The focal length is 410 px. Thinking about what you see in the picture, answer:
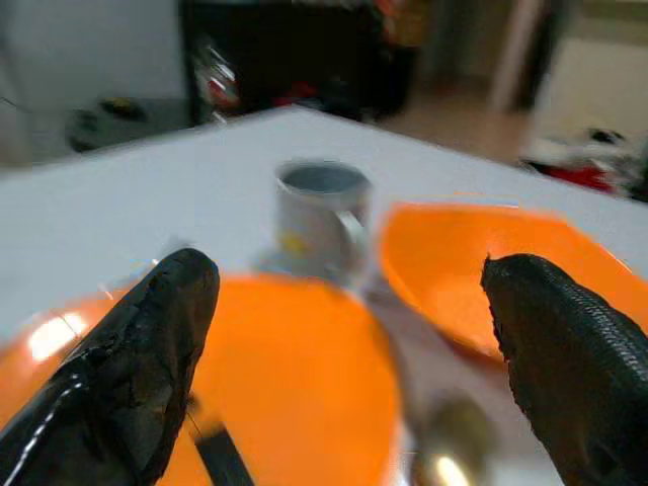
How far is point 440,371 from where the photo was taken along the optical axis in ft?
0.862

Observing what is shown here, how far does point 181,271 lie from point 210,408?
16.9cm

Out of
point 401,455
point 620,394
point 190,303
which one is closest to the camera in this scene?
point 620,394

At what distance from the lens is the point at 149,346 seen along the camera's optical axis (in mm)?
65

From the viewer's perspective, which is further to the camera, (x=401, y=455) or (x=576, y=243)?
(x=576, y=243)

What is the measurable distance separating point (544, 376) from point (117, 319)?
0.254ft

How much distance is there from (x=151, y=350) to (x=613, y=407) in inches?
2.78

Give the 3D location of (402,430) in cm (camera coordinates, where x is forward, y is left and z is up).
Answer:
(22.8, -4.4, -10.6)

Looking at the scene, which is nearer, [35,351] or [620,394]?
[620,394]

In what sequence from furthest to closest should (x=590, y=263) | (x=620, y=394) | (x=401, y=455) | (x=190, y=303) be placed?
1. (x=590, y=263)
2. (x=401, y=455)
3. (x=190, y=303)
4. (x=620, y=394)

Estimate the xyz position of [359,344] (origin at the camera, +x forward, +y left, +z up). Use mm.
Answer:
(272, -24, -70)

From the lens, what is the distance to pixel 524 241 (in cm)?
32.5

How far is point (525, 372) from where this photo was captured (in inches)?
3.34

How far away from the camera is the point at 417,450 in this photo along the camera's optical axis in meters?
0.218

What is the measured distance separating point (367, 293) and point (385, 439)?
12.5 centimetres

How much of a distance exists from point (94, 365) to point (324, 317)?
23.5 cm

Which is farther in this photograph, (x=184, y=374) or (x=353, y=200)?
(x=353, y=200)

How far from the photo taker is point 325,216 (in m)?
0.295

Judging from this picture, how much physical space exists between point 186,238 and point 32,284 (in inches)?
4.75

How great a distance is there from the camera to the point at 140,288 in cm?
7.7

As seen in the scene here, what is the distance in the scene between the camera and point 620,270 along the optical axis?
0.284 metres

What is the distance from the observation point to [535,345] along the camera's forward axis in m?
0.080

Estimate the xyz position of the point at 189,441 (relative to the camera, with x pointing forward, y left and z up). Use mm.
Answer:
(207, 67, -102)
